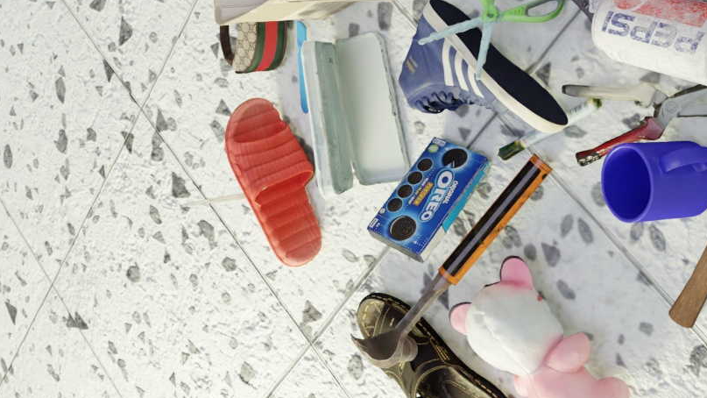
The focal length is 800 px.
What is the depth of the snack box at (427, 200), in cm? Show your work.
Edge pixels: (466, 147), (392, 247)
Actual size across the line of sight: about 15.0 cm
Size in the image = sqrt((466 - 392)^2 + (247 - 147)^2) = 124 px
Distance from the camera = focal length * actual size / size in the image = 800 * 15.0 / 124 = 96.8 cm
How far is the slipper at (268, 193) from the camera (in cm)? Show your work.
Edge pixels: (240, 104), (317, 254)
Actual size across the line of sight: about 23.6 cm
Size in the image = sqrt((317 - 240)^2 + (254 - 104)^2) = 169 px
Distance from the camera = focal length * actual size / size in the image = 800 * 23.6 / 169 = 111.7 cm
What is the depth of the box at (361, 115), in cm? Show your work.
Edge pixels: (339, 39), (368, 185)
Actual size across the line of sight: about 19.5 cm
Size in the image = sqrt((368 - 339)^2 + (185 - 39)^2) = 149 px
Distance from the camera = focal length * actual size / size in the image = 800 * 19.5 / 149 = 104.7 cm
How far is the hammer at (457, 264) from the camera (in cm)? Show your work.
Edge pixels: (551, 168), (365, 358)
Actual size across the line of sight: about 31.1 cm
Size in the image = sqrt((551 - 365)^2 + (358 - 168)^2) = 266 px
Distance from the camera = focal length * actual size / size in the image = 800 * 31.1 / 266 = 93.5 cm
